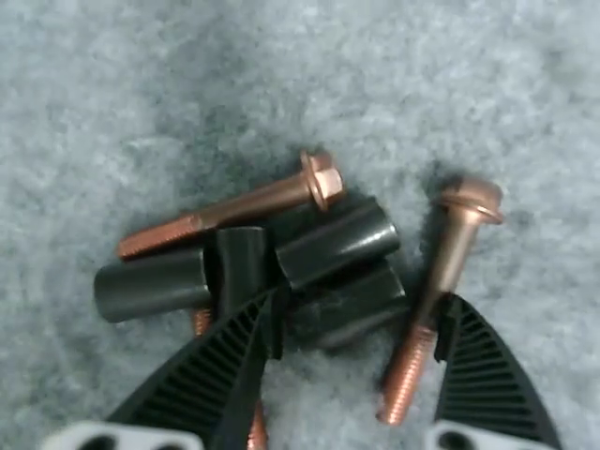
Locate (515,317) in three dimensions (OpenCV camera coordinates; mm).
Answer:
(59, 27, 123)

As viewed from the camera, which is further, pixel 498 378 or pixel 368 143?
pixel 368 143

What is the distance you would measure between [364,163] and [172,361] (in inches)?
3.14

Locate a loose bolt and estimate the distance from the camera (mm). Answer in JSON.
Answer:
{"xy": [449, 248], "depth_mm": 119}

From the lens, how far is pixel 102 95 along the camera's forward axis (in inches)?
5.70

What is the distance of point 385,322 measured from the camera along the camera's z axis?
0.394ft

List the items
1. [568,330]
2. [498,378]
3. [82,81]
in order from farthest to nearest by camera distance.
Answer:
[82,81] → [568,330] → [498,378]

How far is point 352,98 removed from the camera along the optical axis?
0.137 metres

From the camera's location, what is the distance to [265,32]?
143 mm

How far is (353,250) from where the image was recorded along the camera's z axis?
116mm

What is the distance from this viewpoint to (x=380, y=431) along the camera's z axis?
12.2 cm

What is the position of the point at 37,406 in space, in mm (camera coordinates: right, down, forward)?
(-86, 56, 132)

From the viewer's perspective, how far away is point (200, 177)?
137 mm

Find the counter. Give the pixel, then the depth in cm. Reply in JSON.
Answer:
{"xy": [93, 93], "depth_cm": 14.5}

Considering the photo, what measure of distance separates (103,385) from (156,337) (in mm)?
22

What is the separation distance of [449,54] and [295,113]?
2.09 inches

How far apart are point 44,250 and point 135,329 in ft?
0.132

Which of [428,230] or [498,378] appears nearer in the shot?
[498,378]

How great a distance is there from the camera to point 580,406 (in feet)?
0.387
